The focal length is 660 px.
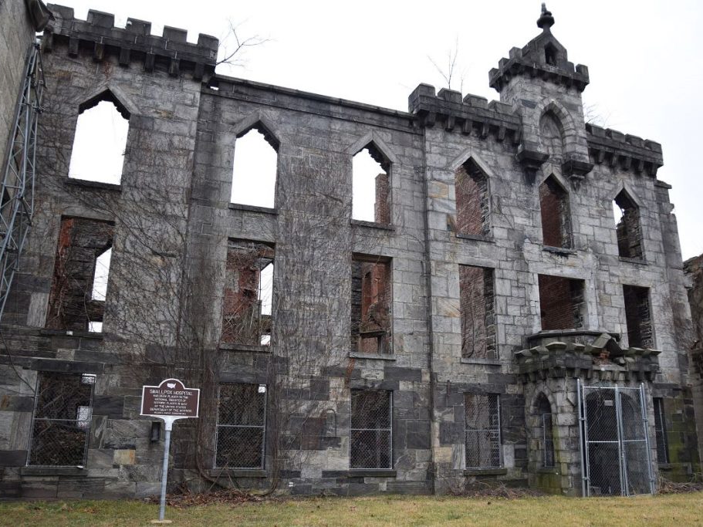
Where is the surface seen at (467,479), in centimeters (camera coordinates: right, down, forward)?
(284, 530, 1604)

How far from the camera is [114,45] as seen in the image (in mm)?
15864

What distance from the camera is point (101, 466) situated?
44.5 ft

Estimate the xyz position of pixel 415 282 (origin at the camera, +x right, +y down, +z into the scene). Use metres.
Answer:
(1.68, 0.50, 17.11)

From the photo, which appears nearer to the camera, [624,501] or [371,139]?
[624,501]

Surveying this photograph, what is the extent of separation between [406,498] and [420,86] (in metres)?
11.0

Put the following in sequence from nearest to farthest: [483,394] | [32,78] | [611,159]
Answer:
1. [32,78]
2. [483,394]
3. [611,159]

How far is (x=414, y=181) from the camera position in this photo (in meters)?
18.0

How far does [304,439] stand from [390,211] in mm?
6444

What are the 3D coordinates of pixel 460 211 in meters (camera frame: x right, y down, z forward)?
(3.88, -1.84, 23.30)

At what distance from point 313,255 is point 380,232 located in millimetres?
2001

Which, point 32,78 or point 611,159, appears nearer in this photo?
point 32,78

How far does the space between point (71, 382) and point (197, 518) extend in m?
6.79

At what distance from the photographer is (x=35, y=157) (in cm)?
1453

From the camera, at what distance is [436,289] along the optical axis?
17.1m

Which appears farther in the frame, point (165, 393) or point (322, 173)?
point (322, 173)

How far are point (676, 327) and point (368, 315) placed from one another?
9.80 metres

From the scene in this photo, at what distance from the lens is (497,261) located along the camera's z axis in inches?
711

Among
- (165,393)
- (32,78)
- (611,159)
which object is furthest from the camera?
(611,159)

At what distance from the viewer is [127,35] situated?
52.6 feet

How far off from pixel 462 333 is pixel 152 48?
46.3ft

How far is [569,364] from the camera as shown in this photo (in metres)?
15.8

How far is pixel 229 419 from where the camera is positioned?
51.3ft
